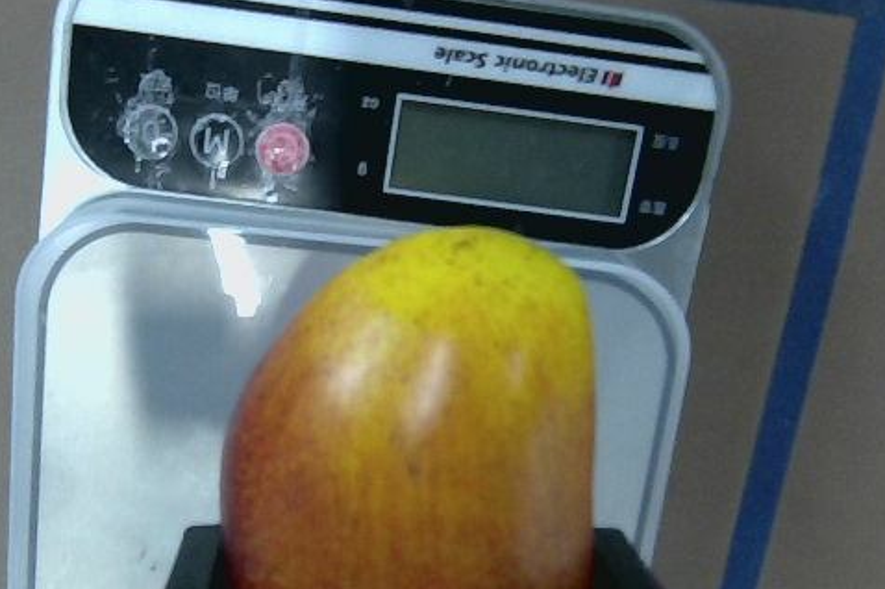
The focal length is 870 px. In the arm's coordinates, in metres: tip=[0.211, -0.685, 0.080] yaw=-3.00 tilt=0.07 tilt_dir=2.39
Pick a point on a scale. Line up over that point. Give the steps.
Scale: at (265, 117)
Going straight down, the gripper lands at: (390, 500)
Offset right in the picture ≈ -0.024 m
Offset up in the picture ≈ 0.066 m
Picture right, in the arm's axes = (cos(yaw), sin(yaw)) = (cos(-3.00), sin(-3.00)) = (-0.990, -0.141)
Picture up, in the arm's axes = (-sin(yaw), cos(yaw)) = (0.141, -0.990)
Move = offset right × picture right + offset up × picture up = -0.024 × (-0.990, -0.141) + 0.066 × (0.141, -0.990) = (0.033, -0.062) m
Target = tip + move = (0.211, -0.685) + (0.033, -0.062) = (0.244, -0.747) m
Length of the move = √(0.033² + (-0.062)²) = 0.070 m
Lined up to begin with (within 0.02 m)? 0.070 ≥ 0.02, so no
